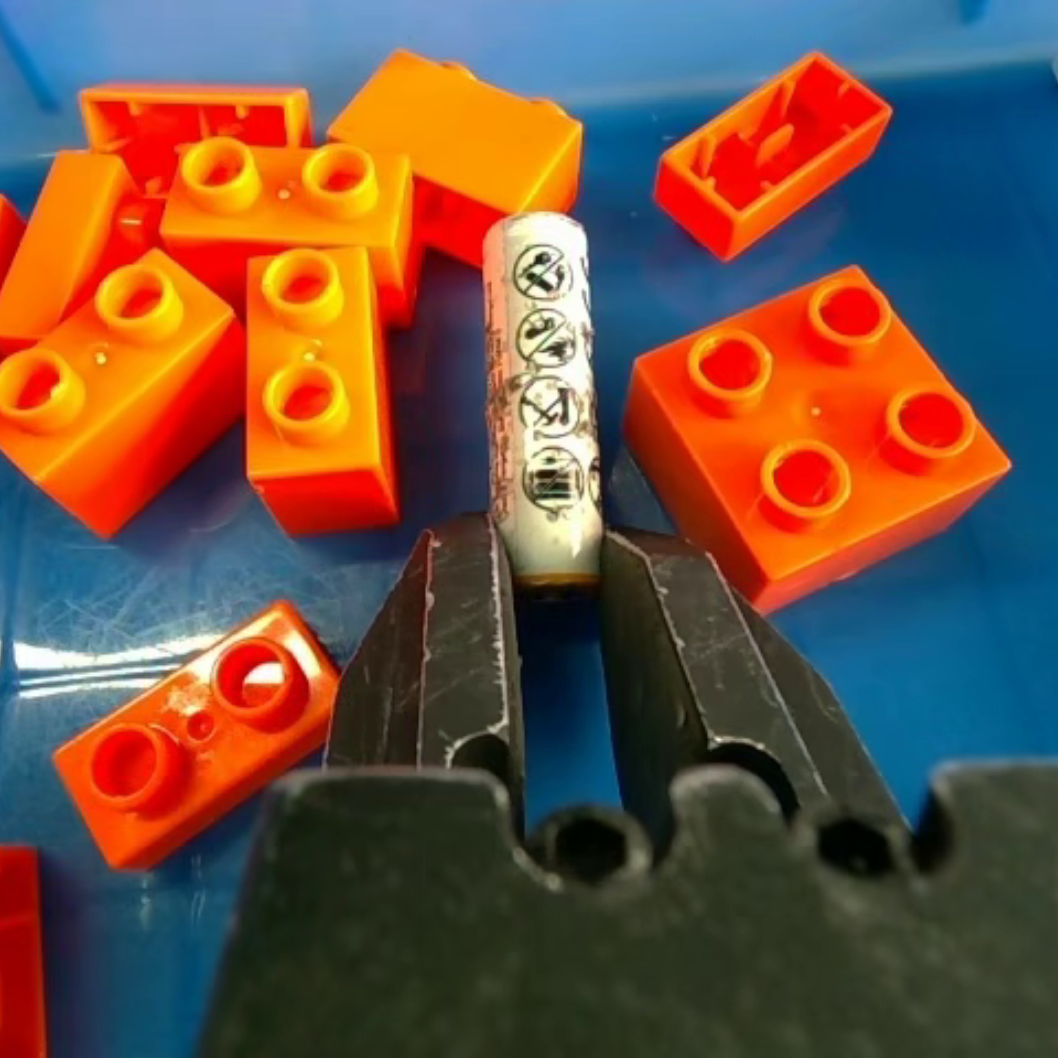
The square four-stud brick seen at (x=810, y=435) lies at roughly 9.5 centimeters from the camera.
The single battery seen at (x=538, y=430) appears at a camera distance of 10.5 centimeters.
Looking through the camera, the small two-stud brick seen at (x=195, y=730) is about 9.5 centimeters away.
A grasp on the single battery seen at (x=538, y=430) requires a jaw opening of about 1.3 centimeters.
